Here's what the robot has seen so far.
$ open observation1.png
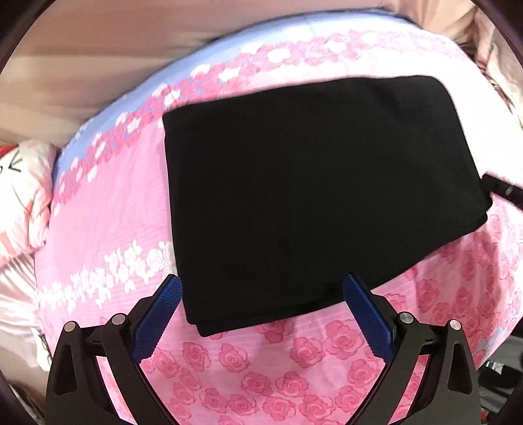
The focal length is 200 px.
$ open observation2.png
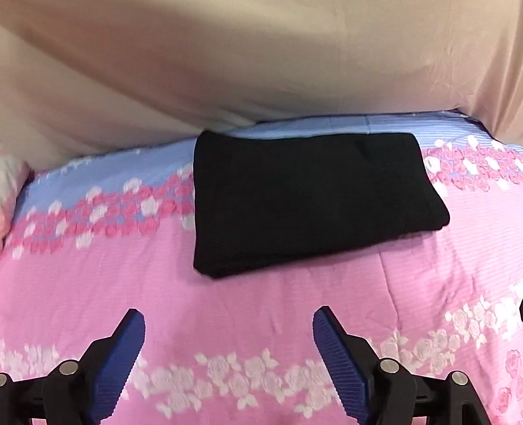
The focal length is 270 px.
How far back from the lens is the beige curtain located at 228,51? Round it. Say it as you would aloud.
Twenty-nine centimetres
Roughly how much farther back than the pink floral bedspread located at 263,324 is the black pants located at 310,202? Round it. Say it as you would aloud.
Nine centimetres
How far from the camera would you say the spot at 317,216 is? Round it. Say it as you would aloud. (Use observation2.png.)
Thirty-four centimetres
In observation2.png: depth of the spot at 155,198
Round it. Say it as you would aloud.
Forty centimetres
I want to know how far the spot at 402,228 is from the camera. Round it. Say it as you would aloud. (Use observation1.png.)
Fifteen centimetres
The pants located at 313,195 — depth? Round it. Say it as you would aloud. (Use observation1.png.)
Seventeen centimetres
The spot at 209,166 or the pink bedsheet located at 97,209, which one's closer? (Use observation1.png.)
The spot at 209,166
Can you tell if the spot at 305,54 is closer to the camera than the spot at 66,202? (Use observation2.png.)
Yes
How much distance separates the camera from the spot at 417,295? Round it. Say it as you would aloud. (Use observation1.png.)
Fourteen centimetres
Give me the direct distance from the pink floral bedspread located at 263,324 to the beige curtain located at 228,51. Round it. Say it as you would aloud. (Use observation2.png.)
Thirty-three centimetres
